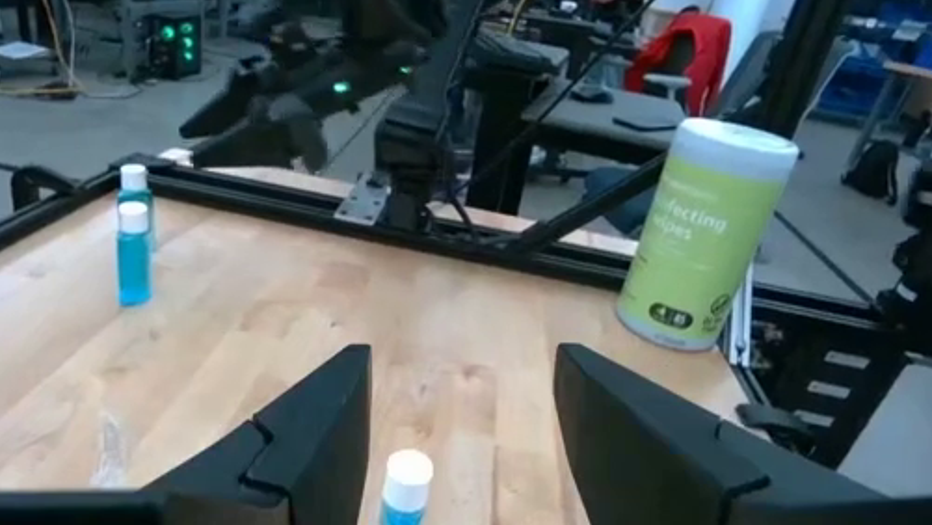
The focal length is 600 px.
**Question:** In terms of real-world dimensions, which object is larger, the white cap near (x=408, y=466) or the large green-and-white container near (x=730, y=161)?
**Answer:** the large green-and-white container

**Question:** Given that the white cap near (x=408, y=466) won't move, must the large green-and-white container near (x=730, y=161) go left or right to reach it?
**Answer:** left

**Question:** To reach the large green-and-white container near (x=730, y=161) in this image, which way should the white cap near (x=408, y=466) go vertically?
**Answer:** up

